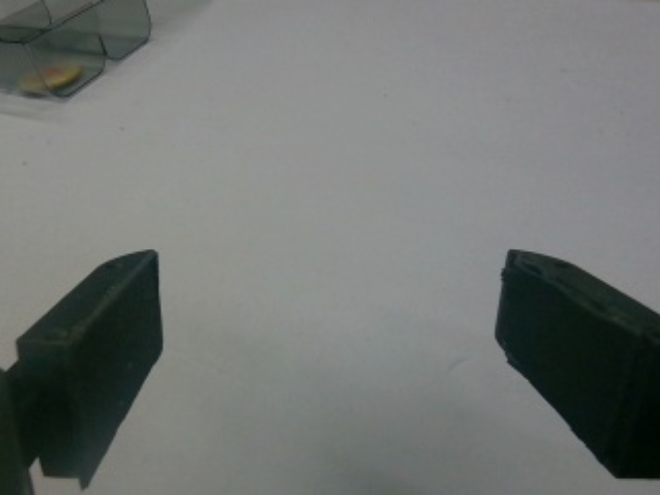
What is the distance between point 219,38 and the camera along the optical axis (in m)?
0.364

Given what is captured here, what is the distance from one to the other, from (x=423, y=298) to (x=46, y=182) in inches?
8.41

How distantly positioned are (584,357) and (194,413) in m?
0.114

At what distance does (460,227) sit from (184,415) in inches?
5.22

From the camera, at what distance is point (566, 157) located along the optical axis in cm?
22.7

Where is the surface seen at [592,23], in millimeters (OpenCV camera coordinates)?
(183, -157, 330)

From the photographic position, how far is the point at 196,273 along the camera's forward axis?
0.609 feet

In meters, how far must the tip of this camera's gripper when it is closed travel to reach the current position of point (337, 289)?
0.064

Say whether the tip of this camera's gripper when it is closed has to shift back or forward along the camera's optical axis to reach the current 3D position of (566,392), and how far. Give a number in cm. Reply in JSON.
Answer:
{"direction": "back", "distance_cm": 3.0}

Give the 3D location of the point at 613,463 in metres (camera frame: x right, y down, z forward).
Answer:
(0.044, 0.034, 0.074)

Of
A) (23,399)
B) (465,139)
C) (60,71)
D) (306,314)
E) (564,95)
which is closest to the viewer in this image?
(23,399)

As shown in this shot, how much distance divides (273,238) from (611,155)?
6.52 inches

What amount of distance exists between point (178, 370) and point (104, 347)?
93 mm

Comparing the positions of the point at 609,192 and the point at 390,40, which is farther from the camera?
the point at 390,40

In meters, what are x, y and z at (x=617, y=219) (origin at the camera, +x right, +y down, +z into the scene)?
(0.118, -0.011, 0.196)

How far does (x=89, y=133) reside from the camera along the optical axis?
0.272m

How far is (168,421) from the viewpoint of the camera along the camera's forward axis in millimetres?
141

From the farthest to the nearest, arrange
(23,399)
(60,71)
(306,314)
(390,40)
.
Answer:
(390,40) → (60,71) → (306,314) → (23,399)

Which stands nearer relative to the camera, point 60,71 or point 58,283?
point 58,283

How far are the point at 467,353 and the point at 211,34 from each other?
13.43 inches

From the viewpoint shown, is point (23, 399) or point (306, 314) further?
point (306, 314)

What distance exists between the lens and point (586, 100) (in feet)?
0.858

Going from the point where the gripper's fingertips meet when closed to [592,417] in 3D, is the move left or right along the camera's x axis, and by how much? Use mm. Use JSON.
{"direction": "right", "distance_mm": 44}

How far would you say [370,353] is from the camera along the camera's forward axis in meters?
0.156

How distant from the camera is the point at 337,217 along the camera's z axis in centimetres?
20.5

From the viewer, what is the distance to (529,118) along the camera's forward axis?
0.252 meters

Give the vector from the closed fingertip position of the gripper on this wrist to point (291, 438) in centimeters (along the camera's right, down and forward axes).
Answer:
(-1.0, 5.0, 2.4)
